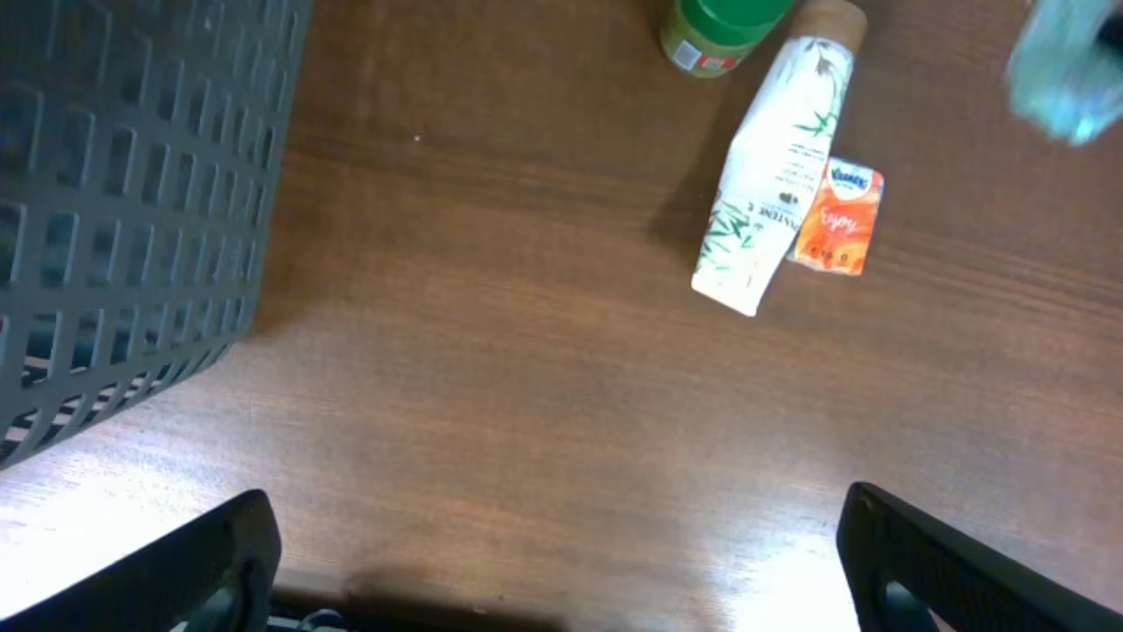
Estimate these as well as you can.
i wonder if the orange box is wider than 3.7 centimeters yes
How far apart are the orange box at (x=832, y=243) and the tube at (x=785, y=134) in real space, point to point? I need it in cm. about 8.3 centimeters
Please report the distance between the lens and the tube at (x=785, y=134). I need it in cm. about 38.5 centimeters
